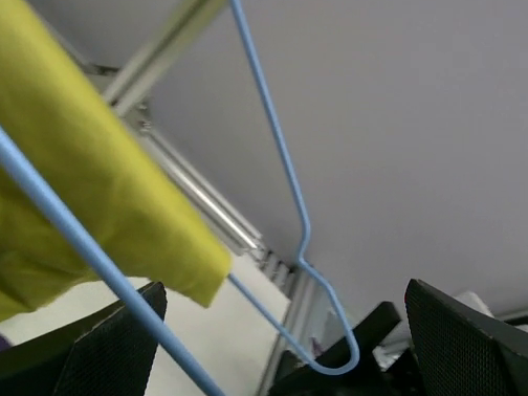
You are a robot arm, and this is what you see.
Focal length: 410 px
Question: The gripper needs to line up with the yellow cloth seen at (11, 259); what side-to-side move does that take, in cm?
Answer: left: 18.4 cm

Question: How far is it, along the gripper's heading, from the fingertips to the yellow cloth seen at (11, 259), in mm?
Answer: 82 mm

